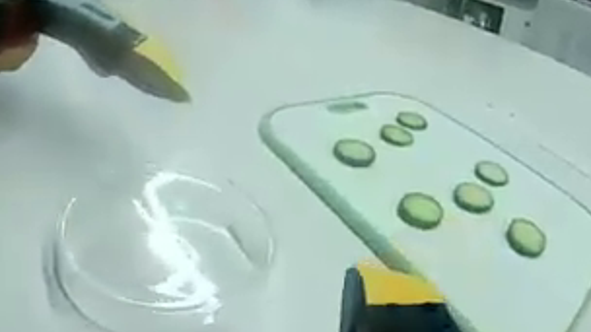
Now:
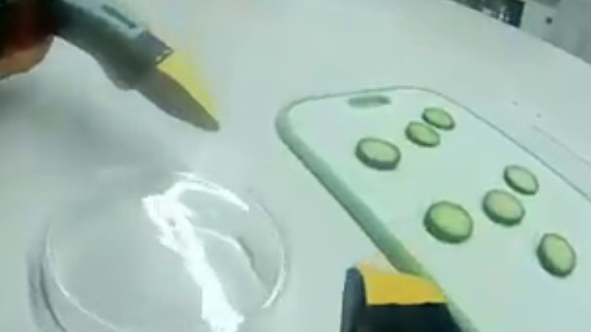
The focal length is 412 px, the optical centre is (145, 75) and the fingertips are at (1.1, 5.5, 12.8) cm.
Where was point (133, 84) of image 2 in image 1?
[111, 69]
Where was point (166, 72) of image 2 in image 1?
[142, 54]
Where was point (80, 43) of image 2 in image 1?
[64, 38]
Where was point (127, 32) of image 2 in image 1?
[106, 24]
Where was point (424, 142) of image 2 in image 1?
[398, 142]
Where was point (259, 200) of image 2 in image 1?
[246, 195]
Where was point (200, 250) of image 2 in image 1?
[193, 238]
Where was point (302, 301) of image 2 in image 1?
[289, 281]
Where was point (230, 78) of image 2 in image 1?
[212, 86]
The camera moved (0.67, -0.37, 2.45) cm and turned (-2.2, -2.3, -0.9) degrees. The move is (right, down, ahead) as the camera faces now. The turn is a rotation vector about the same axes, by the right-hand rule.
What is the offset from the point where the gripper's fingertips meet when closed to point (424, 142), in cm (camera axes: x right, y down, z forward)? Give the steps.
Same point in image 1: (398, 142)
Lens distortion: too large to triangulate
Depth ≈ 24.4 cm
Right of the camera ≈ 20.1 cm
Down from the camera ≈ 4.8 cm
From the fingertips = (right, down, depth) - fingertips = (20.1, 4.8, 24.4) - (1.1, 5.5, 12.8) = (19.0, -0.7, 11.6) cm
Between the fingers? no
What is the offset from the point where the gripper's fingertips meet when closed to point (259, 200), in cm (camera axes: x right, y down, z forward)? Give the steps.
Same point in image 1: (246, 195)
Lens distortion: too large to triangulate
Depth ≈ 20.8 cm
Right of the camera ≈ 6.1 cm
Down from the camera ≈ 6.7 cm
From the fingertips = (right, down, depth) - fingertips = (6.1, 6.7, 20.8) - (1.1, 5.5, 12.8) = (5.0, 1.2, 8.0) cm
Between the fingers? no
